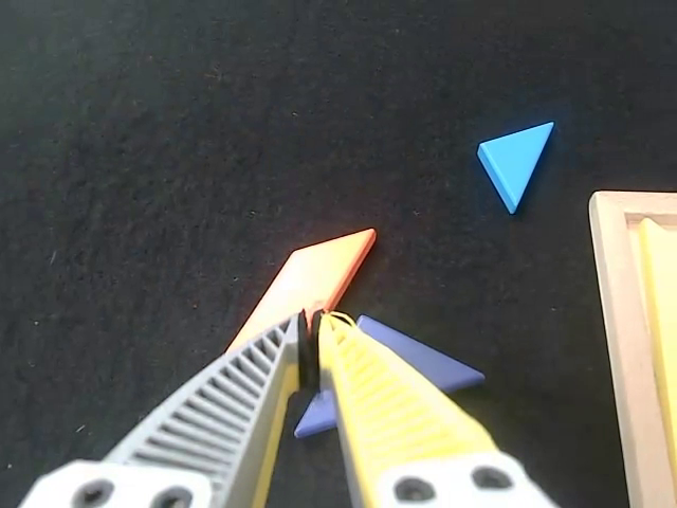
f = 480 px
> how far the orange parallelogram at pixel x=317, y=277 from the surface at x=223, y=105
Use millimeters.
115 mm.
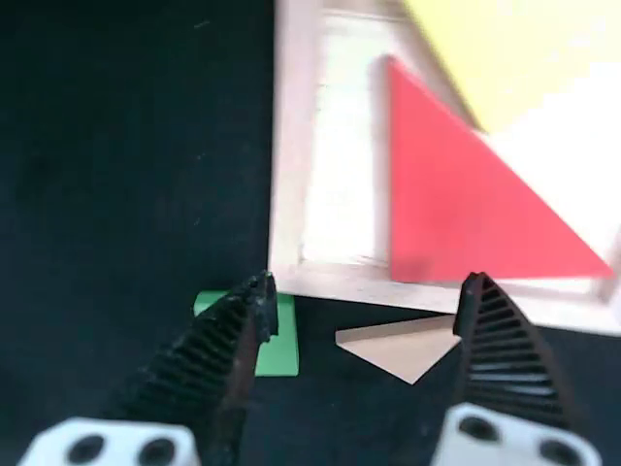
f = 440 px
> how far the wooden tray at pixel x=289, y=146 from the desk at pixel x=116, y=146
Use millimeters.
53 mm.
